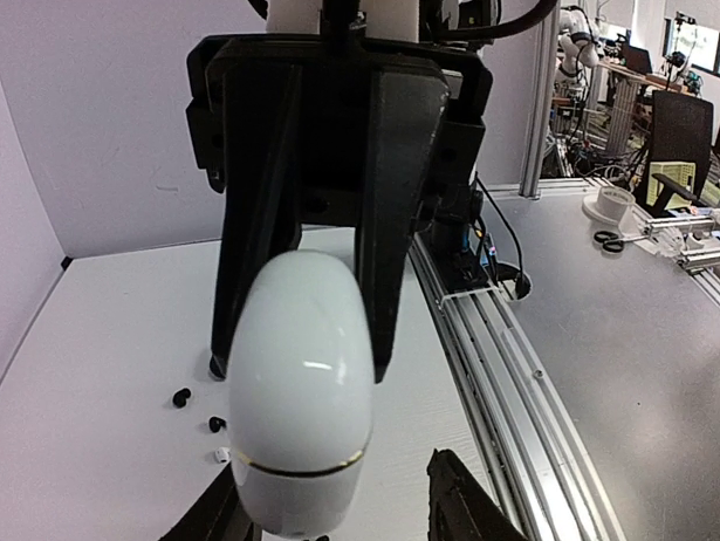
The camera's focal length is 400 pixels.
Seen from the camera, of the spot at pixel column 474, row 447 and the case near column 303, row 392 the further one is the spot at pixel column 474, row 447.
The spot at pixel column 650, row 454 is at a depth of 34.8 cm.
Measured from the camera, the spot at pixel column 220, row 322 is 7.6 cm away.
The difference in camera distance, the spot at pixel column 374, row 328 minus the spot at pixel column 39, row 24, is -37.5 cm.
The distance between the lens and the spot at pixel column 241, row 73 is 9.8 cm.
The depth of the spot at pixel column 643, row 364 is 45.1 cm.
